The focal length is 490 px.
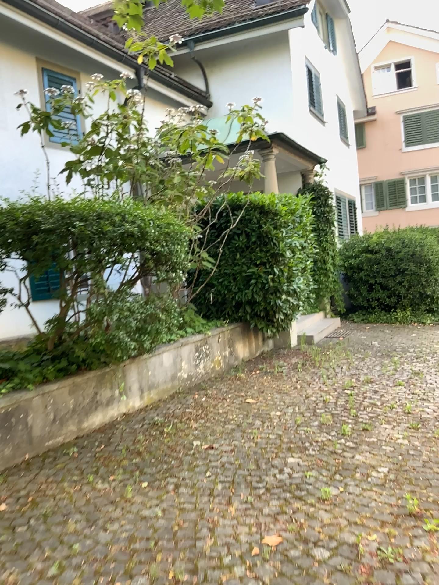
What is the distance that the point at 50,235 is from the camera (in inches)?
146

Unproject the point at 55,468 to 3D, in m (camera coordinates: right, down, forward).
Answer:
(-1.13, 1.26, 3.37)

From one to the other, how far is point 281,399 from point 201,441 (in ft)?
4.26

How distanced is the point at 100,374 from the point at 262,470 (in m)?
1.85

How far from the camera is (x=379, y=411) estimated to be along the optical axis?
14.5 ft

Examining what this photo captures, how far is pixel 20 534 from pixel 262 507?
50.5 inches

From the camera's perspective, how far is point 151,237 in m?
4.15

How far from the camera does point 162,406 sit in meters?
4.78

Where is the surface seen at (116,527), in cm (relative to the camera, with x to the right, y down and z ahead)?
(-53, 127, 256)

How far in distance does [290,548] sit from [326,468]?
1.00 meters

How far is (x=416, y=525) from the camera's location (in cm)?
249

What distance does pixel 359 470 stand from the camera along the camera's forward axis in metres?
3.20

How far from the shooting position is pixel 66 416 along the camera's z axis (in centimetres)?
403

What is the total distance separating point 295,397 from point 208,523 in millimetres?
2510

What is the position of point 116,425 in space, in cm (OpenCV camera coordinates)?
(-90, 123, 431)

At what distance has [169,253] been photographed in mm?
4441

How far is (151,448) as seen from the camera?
3.72 m
